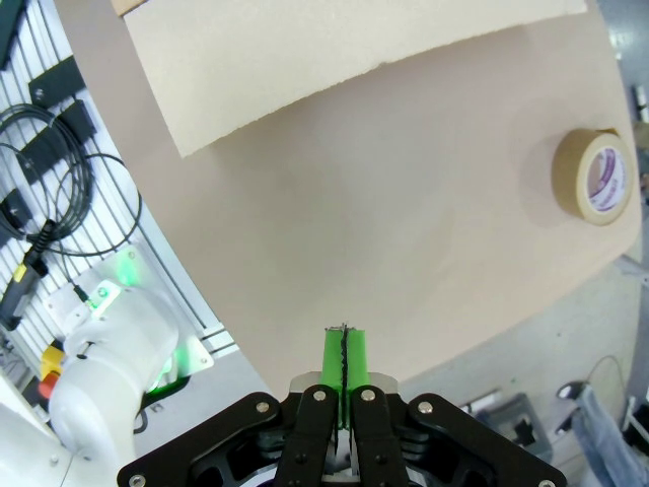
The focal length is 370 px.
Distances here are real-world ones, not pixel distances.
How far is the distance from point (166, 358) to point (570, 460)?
3.07m

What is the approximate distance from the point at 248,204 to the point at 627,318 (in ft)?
7.54

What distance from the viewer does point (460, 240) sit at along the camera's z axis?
1.279 feet

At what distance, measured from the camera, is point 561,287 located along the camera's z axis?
43.2 cm

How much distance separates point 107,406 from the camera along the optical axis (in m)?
0.33

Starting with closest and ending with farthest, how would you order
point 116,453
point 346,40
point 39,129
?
point 346,40, point 116,453, point 39,129

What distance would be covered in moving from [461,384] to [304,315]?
59.30 inches

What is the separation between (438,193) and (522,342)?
1.54m

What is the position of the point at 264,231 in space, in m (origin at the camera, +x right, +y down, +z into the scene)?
(-0.061, -0.021, 0.364)

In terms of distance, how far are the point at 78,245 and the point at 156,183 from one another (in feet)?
0.90

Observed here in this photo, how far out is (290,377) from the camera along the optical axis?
1.420ft

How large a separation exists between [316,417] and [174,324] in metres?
0.51

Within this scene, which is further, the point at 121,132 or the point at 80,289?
the point at 80,289

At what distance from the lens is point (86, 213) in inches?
18.58

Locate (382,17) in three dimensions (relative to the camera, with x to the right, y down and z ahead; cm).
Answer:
(3.4, -13.9, 18.5)

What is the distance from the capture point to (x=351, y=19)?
0.19 m

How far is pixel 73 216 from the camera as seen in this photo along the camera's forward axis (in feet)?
1.52

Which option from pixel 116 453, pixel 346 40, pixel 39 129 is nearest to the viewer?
pixel 346 40

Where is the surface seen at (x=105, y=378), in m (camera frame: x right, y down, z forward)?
(-0.253, 0.146, 0.355)

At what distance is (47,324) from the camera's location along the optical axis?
1.731 ft

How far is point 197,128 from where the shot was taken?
0.20m

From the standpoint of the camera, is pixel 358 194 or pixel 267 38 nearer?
pixel 267 38

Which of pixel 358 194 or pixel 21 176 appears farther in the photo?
pixel 21 176
